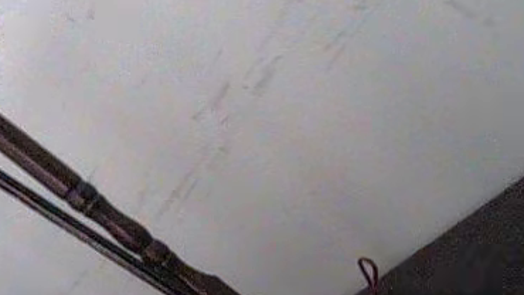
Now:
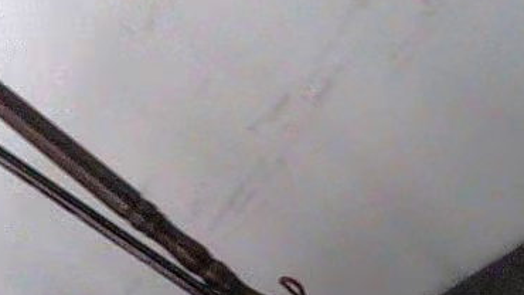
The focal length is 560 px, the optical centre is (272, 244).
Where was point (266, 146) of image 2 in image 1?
[209, 134]
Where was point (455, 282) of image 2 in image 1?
[392, 264]
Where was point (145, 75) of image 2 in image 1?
[87, 64]
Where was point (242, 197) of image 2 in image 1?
[187, 185]
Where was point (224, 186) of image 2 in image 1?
[169, 174]
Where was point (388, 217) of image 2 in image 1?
[328, 202]
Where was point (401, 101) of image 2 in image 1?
[336, 90]
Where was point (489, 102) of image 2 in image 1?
[417, 92]
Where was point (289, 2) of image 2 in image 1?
out of view
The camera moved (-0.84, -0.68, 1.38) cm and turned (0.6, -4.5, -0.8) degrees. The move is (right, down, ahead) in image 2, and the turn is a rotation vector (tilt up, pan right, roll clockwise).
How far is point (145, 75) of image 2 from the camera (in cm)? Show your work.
Match in image 1: (87, 64)
Lens distortion: small
Without the rotation = (87, 64) rotated by (-0.6, 4.5, 0.8) degrees = (138, 72)
Disparity in x = 138 - 145 = -7 px, too small to triangulate
Depth by eye ≈ 37.8 cm
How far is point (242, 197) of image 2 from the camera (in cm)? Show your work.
Match in image 1: (187, 185)
Lens distortion: small
Without the rotation = (187, 185) rotated by (-0.6, 4.5, 0.8) degrees = (232, 191)
Disparity in x = 232 - 242 = -10 px
Pixels from centre = 232 - 272 = -40 px
Depth = (focal length * move right - pixels from centre * move ahead) / disparity = (560 * (-0.84) - (-40) * 1.38) / (-10) = (-470.4 - (-55.2)) / (-10) = -415.2 / (-10) = 41.5 cm
